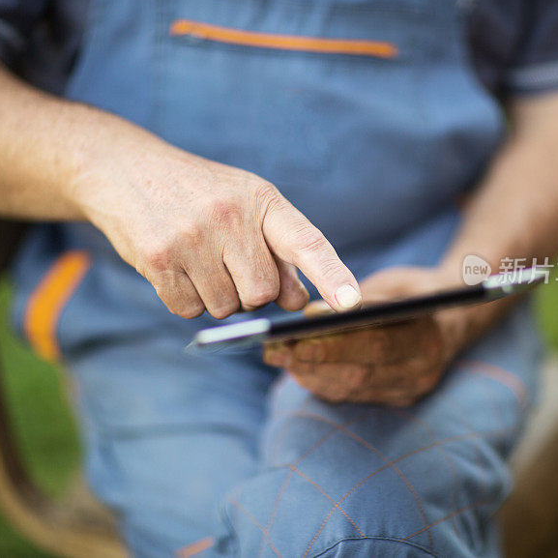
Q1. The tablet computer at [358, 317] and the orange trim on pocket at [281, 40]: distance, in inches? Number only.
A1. 11.8

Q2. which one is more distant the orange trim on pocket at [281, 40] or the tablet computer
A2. orange trim on pocket

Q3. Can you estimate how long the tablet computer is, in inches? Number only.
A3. 8.6

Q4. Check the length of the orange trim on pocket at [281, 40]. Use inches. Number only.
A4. 7.1

